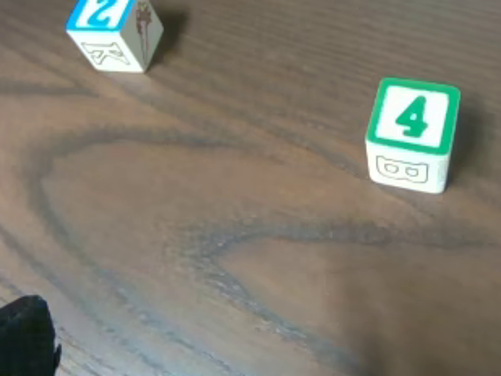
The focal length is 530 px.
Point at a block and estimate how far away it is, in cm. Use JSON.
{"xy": [409, 143], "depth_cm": 18.3}
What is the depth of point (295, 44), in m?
0.25
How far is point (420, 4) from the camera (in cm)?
25.4
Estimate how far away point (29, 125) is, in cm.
25.6
